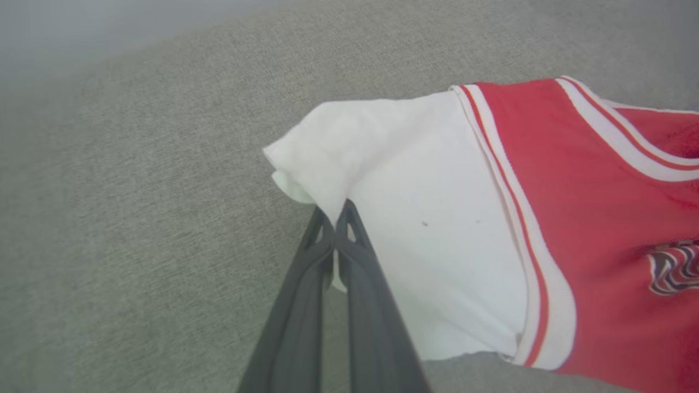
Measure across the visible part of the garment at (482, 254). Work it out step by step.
Actual size ≈ 15.8 cm
Edge pixels: (482, 83), (482, 350)
Size in pixels = 350 − 83 = 267 px
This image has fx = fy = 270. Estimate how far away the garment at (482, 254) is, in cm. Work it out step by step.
Distance from the camera = focal length × actual size / size in pixels = 270 × 15.8 / 267 = 16.0 cm
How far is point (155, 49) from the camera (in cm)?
18.2
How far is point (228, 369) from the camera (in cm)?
11.9
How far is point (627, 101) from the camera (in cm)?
19.5
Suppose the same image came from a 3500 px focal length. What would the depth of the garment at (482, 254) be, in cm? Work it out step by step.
Distance from the camera = focal length × actual size / size in pixels = 3500 × 15.8 / 267 = 207.1 cm
